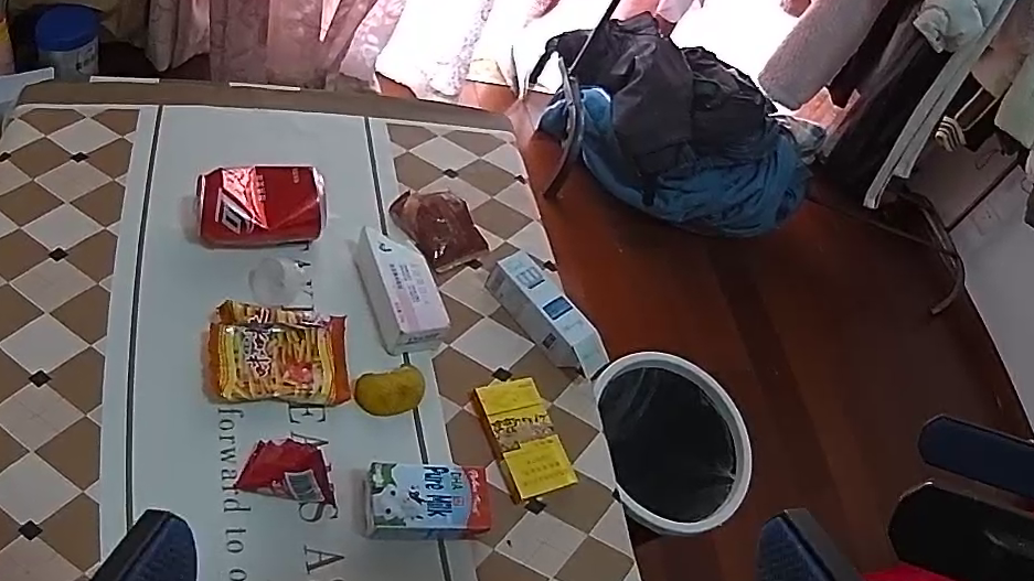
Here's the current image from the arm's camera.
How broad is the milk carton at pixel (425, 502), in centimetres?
5.2 centimeters
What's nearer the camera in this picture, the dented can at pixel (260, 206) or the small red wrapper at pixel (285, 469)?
the small red wrapper
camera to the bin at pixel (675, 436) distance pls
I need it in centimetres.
93.4 centimeters
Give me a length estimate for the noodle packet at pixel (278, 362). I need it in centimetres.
10.8 centimeters
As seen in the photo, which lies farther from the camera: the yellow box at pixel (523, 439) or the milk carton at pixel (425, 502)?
the yellow box
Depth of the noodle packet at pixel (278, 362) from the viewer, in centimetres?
49.4 centimeters
